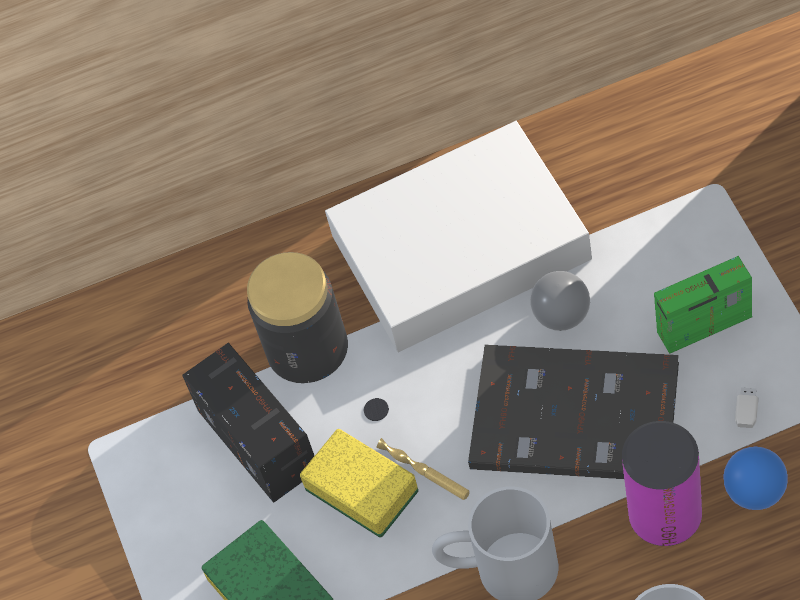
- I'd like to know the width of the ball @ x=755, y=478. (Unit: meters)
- about 0.06 metres
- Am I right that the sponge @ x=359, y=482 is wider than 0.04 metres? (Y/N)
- Y
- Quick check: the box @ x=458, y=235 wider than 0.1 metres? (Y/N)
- Y
